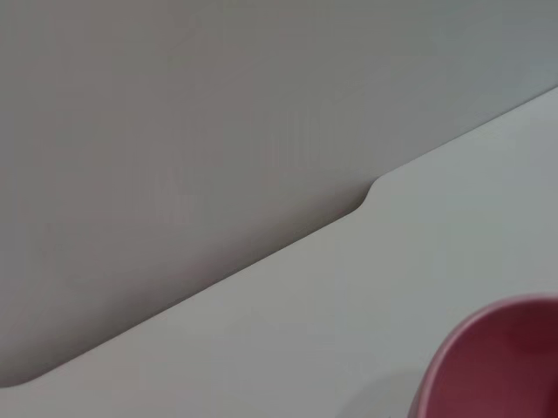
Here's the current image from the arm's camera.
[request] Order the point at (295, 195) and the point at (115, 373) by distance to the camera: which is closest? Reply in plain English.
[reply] Of the point at (295, 195) and the point at (115, 373), the one in front from the camera's view is the point at (115, 373).
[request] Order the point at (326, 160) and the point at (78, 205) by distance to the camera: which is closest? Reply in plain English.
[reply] Checking the point at (326, 160) against the point at (78, 205), the one with less depth is the point at (78, 205).
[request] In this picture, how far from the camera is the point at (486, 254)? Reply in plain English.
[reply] The estimated depth of the point at (486, 254) from the camera is 45.3 centimeters.
